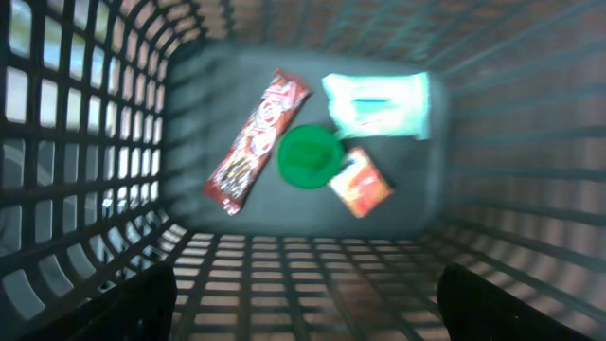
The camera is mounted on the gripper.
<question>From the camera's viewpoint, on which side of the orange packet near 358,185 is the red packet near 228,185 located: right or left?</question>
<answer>Left.</answer>
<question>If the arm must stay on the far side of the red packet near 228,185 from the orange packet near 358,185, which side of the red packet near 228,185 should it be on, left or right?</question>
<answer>Left.</answer>
